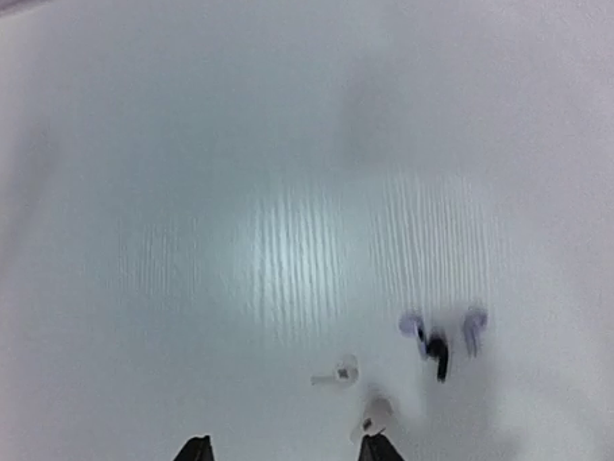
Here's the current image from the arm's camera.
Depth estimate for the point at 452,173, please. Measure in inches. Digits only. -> 13
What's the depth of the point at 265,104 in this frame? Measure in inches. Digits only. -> 14
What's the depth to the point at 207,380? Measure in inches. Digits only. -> 13
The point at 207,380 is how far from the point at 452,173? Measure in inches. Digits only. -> 9
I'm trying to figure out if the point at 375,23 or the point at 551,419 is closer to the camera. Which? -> point at 551,419
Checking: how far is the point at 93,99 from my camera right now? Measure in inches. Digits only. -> 15
